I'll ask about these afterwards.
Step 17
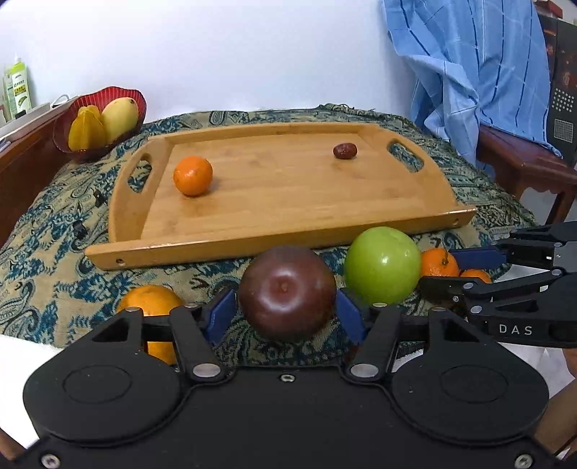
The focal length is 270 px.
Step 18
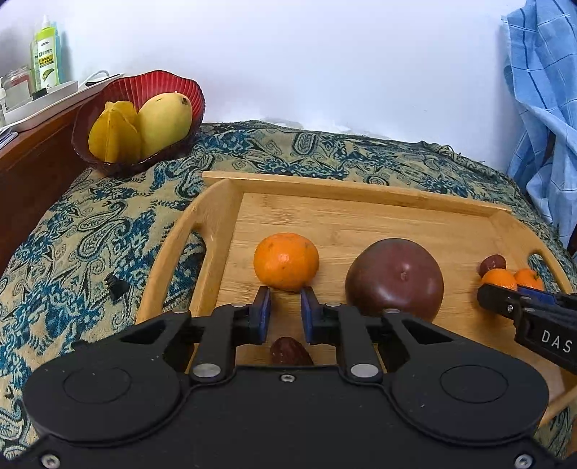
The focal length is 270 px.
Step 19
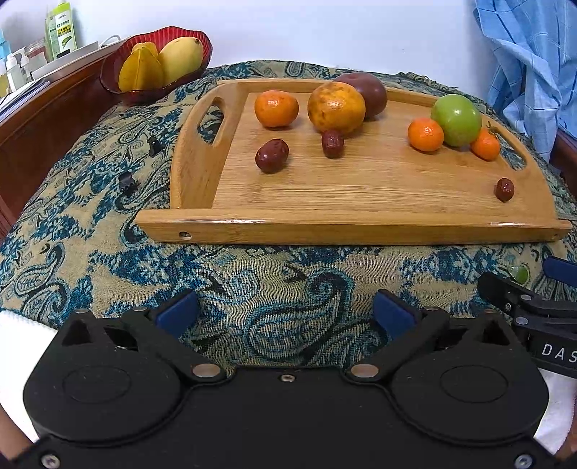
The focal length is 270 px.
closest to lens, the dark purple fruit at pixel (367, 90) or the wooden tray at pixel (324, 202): The wooden tray
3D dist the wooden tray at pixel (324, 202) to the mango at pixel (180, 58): 14.1 inches
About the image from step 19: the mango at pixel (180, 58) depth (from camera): 13.6 inches
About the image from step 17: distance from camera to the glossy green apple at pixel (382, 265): 6.6 inches
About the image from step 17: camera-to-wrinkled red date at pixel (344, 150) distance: 13.1 inches
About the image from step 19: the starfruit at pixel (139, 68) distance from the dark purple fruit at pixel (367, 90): 13.0 inches
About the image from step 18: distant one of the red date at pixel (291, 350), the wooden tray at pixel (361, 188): The wooden tray
